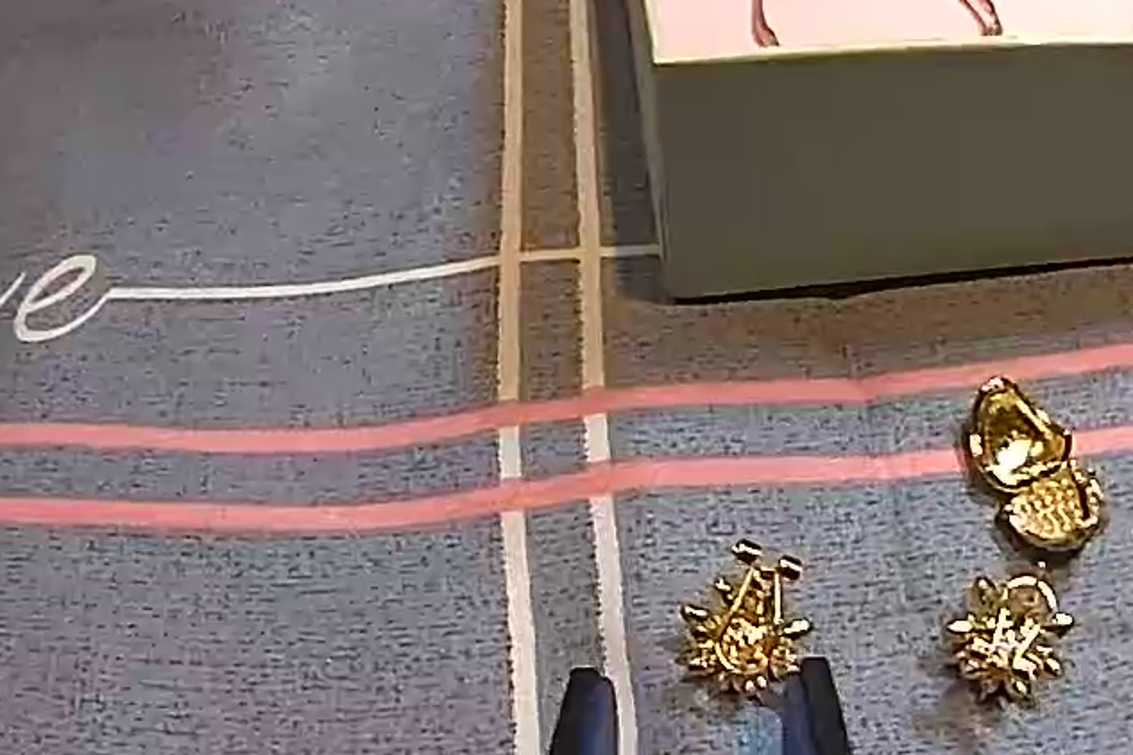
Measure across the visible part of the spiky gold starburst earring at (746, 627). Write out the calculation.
True size ≈ 2.3 cm
Endpoints: (698, 685), (801, 563)
Size in pixels = √((801 - 698)² + (685 - 563)²) = 160 px
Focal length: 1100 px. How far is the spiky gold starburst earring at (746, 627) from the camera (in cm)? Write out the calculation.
Depth = focal length · true size / size in pixels = 1100 · 2.3 / 160 = 15.8 cm
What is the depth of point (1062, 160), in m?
0.157
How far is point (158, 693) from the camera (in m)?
0.139
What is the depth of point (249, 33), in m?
0.216
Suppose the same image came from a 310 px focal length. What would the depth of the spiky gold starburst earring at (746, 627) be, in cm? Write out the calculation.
Depth = focal length · true size / size in pixels = 310 · 2.3 / 160 = 4.5 cm
